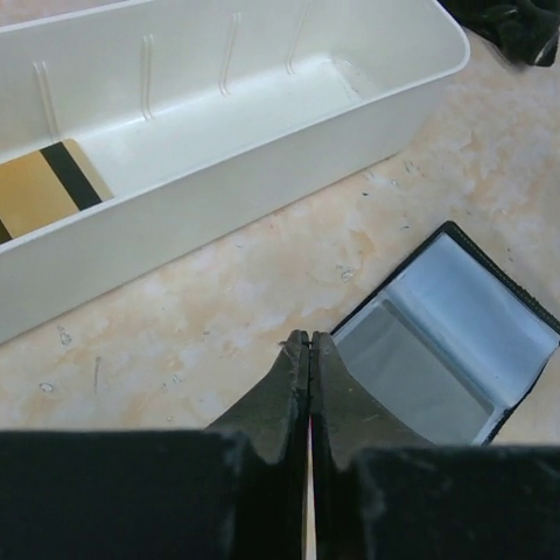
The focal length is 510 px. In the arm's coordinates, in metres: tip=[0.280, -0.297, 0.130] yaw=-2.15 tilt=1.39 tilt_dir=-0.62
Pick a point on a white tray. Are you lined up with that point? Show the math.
White tray: at (228, 102)
Spot straight below the gripper: (252, 431)
Gap right in the picture ≈ -0.030 m
Gap up in the picture ≈ 0.207 m
Picture right, in the arm's axes = (cos(yaw), sin(yaw)) = (cos(-2.15), sin(-2.15)) = (-0.547, -0.837)
Picture up, in the arm's axes = (-sin(yaw), cos(yaw)) = (0.837, -0.547)
Move = gap right · picture right + gap up · picture up = -0.030 · (-0.547, -0.837) + 0.207 · (0.837, -0.547) = (0.190, -0.088) m
New position = tip + move = (0.280, -0.297) + (0.190, -0.088) = (0.470, -0.385) m
Length of the move = √(0.190² + (-0.088)²) = 0.209 m
Lined up (within 0.02 m)? 0.209 ≥ 0.02, so no
